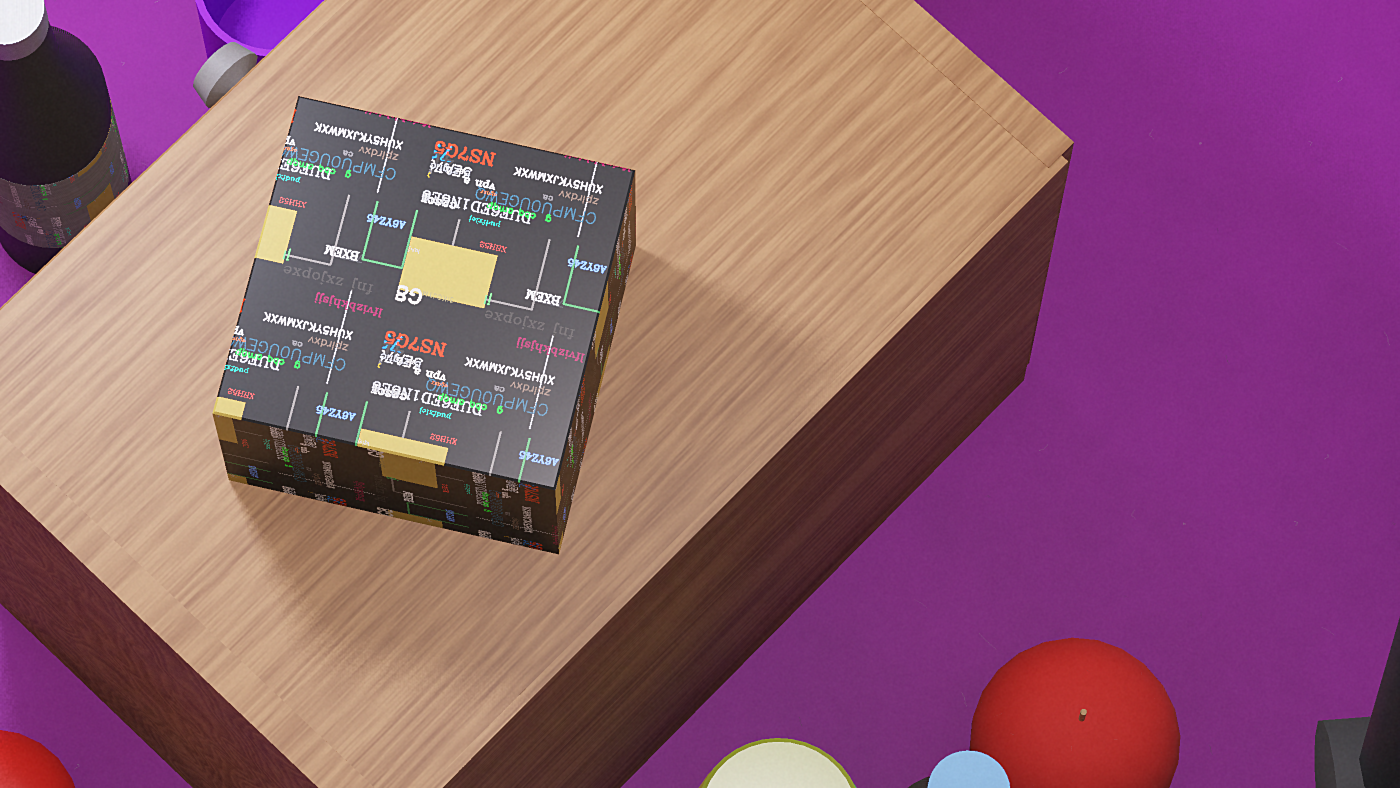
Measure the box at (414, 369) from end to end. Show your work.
True span ≈ 14.3 cm
Endpoints: (382, 514), (468, 133)
Span in the image = √((468 - 382)² + (514 - 133)²) = 391 px
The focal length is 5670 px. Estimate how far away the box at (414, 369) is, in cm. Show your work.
Depth = focal length · true span / span in the image = 5670 · 14.3 / 391 = 207.4 cm
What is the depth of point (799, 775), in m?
2.182
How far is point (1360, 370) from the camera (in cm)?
234.9
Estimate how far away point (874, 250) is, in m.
2.084
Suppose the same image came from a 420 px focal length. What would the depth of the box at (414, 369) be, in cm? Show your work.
Depth = focal length · true span / span in the image = 420 · 14.3 / 391 = 15.4 cm
